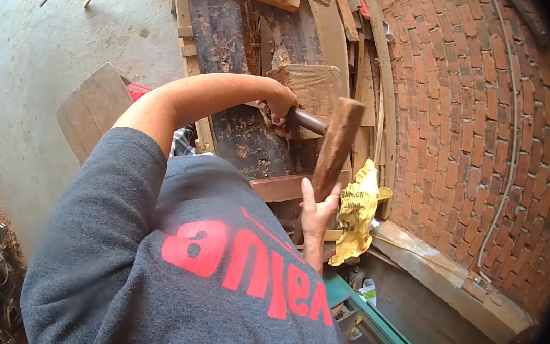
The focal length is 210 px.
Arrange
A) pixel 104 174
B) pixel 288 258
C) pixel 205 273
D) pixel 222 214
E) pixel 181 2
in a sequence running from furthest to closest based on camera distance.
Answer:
pixel 181 2 → pixel 288 258 → pixel 222 214 → pixel 205 273 → pixel 104 174

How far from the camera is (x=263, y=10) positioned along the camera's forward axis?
0.509m

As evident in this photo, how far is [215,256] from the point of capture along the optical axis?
145 mm

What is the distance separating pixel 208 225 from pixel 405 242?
5.565 ft

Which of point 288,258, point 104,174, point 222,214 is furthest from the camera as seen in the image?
point 288,258

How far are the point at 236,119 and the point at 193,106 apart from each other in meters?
0.349

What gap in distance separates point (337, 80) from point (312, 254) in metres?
0.420

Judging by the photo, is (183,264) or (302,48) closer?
(183,264)

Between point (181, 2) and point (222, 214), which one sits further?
point (181, 2)

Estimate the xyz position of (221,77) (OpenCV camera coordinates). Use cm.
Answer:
(-6.9, -12.6, 25.4)

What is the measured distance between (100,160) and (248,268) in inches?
5.79

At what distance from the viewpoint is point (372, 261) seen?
1880mm

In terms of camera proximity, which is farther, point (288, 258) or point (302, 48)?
point (302, 48)

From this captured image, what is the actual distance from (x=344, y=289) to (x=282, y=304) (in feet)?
5.696

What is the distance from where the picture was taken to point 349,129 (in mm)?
332

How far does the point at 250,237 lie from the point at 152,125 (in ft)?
0.450

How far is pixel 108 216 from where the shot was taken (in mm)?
101

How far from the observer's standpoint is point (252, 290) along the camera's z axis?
0.155 m

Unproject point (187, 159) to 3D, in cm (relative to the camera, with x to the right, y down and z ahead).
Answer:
(-15.6, -2.2, 35.7)

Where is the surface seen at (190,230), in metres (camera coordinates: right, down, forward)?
(-0.070, 0.049, 0.163)

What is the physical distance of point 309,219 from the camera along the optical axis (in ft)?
1.265

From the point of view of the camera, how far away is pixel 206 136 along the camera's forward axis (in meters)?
0.607

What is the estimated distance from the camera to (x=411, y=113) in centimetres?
117.8
